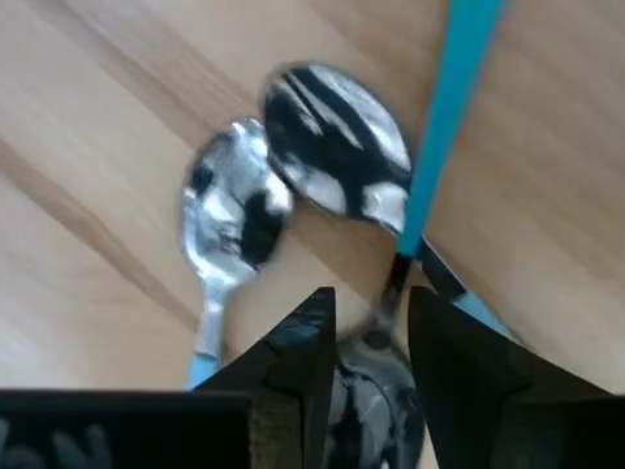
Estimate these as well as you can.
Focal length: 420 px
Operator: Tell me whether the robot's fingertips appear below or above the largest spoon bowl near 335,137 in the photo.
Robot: below
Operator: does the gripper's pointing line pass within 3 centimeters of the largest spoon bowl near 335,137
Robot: no
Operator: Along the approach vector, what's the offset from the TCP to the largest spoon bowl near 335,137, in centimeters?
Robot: 0.6 centimeters
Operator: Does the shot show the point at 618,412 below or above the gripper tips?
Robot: below
